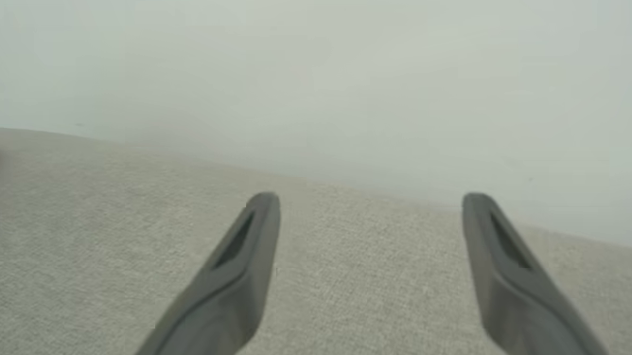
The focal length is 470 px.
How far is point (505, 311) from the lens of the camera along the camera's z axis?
7.8cm

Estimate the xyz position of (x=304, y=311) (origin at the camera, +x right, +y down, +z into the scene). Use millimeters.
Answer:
(-6, 69, 239)

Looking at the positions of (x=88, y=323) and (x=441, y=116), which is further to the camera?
(x=441, y=116)

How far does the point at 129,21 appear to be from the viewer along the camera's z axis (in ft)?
2.086

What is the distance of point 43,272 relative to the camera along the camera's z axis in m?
0.281

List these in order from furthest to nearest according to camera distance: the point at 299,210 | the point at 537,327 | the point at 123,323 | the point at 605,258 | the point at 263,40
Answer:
the point at 263,40
the point at 299,210
the point at 605,258
the point at 123,323
the point at 537,327

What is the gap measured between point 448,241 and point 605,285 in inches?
3.83

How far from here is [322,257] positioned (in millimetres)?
285

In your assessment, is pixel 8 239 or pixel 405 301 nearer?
pixel 405 301

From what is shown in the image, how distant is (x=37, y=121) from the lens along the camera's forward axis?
0.815m

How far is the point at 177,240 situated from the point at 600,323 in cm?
25.2

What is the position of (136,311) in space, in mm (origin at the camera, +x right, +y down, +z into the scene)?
(-92, 69, 247)

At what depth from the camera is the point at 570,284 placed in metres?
0.256

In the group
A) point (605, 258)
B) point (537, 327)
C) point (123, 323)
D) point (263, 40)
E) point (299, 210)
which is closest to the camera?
point (537, 327)

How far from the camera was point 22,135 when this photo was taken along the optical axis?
542 mm

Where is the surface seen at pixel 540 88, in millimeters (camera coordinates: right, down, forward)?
(218, -87, 428)

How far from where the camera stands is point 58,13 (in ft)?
2.271

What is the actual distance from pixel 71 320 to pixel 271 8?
39.7cm

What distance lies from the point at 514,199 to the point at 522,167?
38mm

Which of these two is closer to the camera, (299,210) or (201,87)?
(299,210)

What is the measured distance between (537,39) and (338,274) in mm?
306

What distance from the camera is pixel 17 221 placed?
339 mm

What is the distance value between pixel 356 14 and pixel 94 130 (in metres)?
0.479
